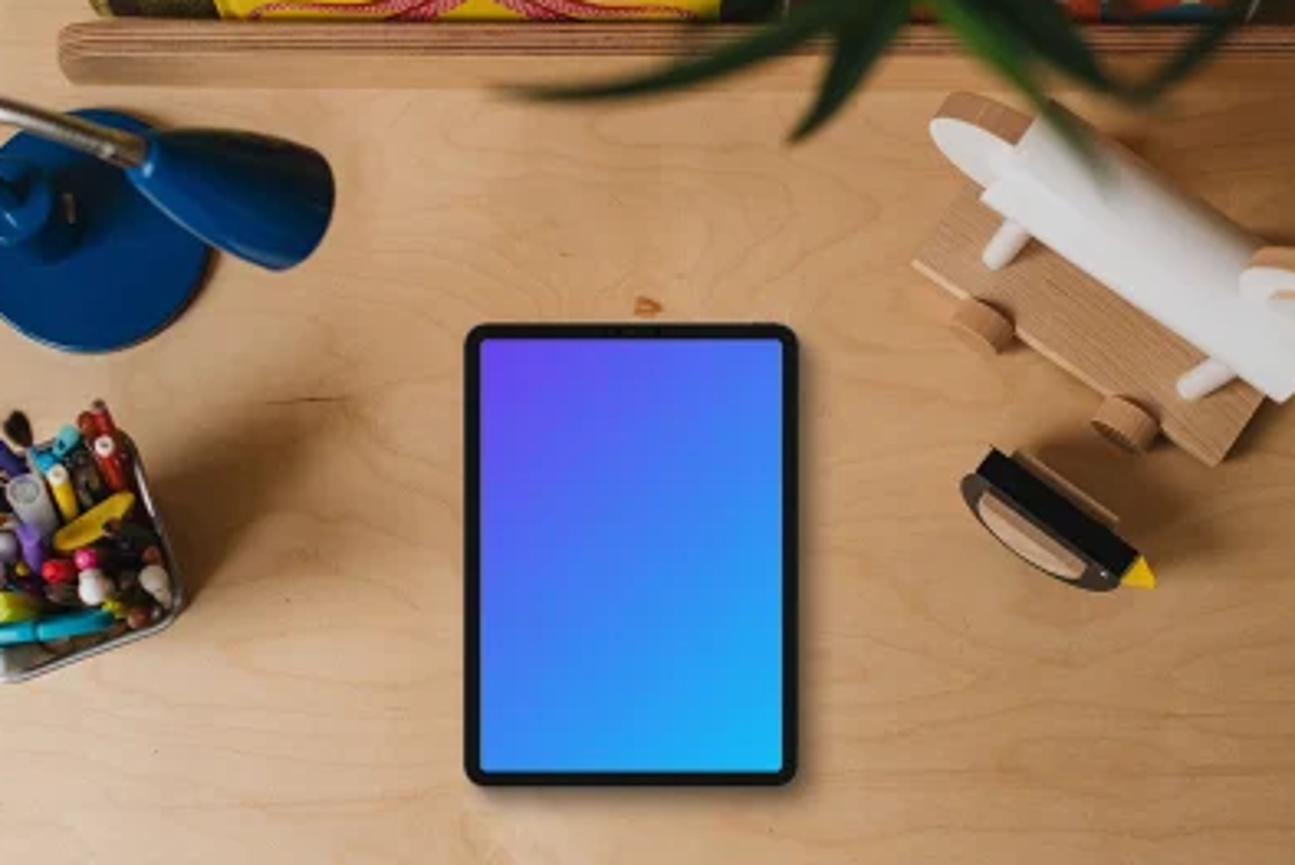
Operator: Is the blue desk lamp @ (113,212) at less than 0.59m from the camera?
Robot: no
Operator: Estimate how far from the lens the metal pencil holder @ (80,646) is. (in m)
Robot: 1.19m
Operator: How far away does the tablet @ (629,554) sit from the point where this was shot? (in m)
Robot: 1.23m
Operator: what is distance between the metal pencil holder @ (80,646) and the tablet @ (629,554)
(in m)
Robot: 0.29m
Operator: I'm wondering how far the spot at pixel (1250,44) is from the blue desk lamp @ (113,212). (in m)
Robot: 0.59m
